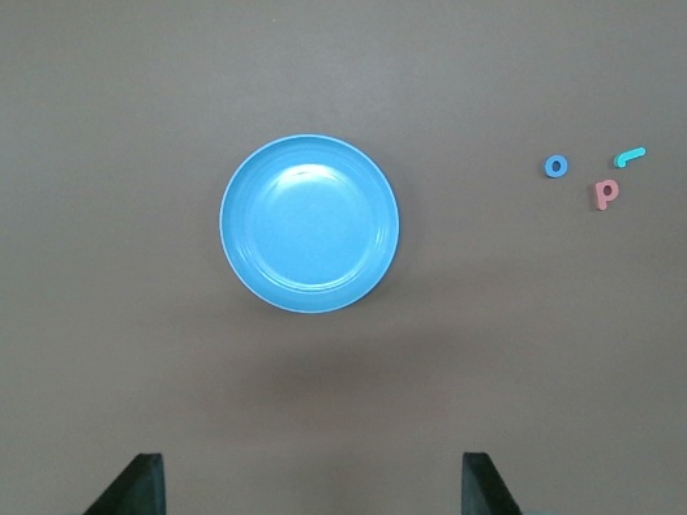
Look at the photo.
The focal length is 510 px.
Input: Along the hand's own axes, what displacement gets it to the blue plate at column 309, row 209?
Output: 32 millimeters to the left / 98 millimeters up / 416 millimeters forward
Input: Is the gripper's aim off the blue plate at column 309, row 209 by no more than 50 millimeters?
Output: no
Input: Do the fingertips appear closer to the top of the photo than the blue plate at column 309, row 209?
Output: no
